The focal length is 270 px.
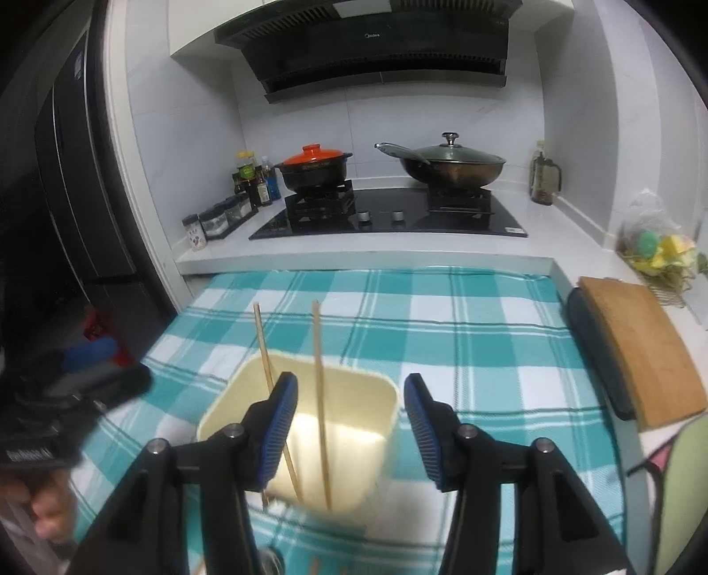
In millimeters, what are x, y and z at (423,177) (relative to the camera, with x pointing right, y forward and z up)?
(199, 653, 346)

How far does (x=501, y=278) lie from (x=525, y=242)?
0.425 ft

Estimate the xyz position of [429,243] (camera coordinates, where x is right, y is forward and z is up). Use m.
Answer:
(0.174, 0.560, 0.134)

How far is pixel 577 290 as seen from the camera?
355mm

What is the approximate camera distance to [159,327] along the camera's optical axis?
869mm

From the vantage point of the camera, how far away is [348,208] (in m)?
0.81

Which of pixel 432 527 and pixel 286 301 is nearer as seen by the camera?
pixel 432 527

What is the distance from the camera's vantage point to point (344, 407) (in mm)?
281

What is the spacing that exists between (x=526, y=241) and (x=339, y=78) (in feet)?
2.64

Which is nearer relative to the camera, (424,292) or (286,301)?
(424,292)

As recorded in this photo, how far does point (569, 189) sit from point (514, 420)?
2.673 feet

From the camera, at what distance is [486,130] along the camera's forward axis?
0.76 m

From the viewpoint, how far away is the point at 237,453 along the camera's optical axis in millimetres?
72

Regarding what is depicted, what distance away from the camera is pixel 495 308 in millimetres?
446

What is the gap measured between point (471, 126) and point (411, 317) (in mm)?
829

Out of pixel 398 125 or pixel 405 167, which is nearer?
pixel 405 167

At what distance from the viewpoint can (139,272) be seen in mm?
696
